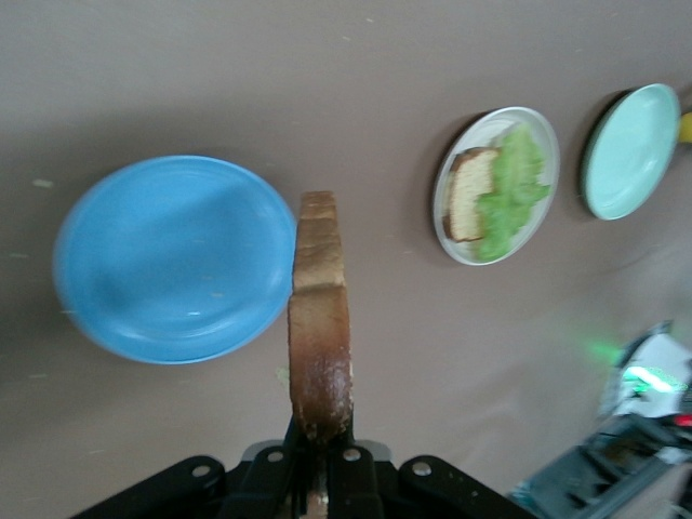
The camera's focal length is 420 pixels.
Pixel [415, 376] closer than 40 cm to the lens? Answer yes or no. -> No.
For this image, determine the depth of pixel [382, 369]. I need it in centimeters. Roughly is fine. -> Close to 58 cm.
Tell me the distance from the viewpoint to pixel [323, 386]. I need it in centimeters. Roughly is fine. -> Pixel [323, 386] sits about 12 cm away.
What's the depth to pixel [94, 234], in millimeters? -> It's roughly 337 mm from the lens.
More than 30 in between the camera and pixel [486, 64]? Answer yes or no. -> No.
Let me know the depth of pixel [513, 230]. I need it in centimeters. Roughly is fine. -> It's about 56 cm away.
